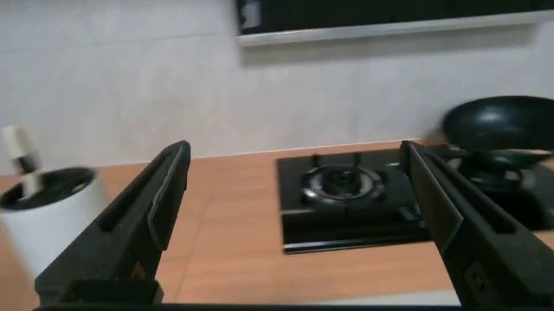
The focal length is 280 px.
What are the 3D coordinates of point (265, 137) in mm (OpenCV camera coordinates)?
(-37, -59, 983)

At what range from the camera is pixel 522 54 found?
0.908m

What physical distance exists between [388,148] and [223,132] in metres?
0.559

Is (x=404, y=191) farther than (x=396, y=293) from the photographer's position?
Yes

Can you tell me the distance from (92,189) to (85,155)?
0.615 meters

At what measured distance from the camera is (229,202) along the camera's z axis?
0.738 metres

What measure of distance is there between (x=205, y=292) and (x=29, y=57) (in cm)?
87.0

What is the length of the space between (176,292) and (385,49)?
33.73 inches

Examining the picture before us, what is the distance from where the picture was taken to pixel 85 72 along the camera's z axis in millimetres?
856

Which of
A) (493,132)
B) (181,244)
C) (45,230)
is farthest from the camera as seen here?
(493,132)

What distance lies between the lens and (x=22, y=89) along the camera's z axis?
86.9 centimetres

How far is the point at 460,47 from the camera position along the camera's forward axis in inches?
34.88

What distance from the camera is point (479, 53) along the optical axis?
0.899m

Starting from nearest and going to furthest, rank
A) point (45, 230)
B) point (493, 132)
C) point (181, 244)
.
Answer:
point (45, 230) → point (181, 244) → point (493, 132)

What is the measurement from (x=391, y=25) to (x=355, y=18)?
0.335ft

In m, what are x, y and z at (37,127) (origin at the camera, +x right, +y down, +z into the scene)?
(-0.785, -0.091, 0.926)

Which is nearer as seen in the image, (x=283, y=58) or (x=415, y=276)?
(x=415, y=276)

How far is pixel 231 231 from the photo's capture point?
63.6 centimetres

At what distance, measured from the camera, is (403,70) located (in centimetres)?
90.9

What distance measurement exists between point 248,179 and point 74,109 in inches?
24.00

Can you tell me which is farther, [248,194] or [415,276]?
[248,194]

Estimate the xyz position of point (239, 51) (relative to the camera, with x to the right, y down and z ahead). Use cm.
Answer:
(-11.0, -31.1, 85.0)

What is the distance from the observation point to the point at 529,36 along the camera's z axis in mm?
883
